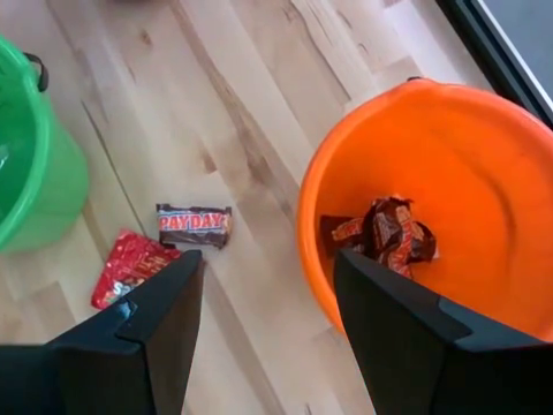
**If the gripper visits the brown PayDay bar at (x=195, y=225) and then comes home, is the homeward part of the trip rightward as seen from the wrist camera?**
yes

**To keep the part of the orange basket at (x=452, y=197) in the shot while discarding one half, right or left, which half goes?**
left

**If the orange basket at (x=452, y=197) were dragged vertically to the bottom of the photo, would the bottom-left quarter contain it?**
no

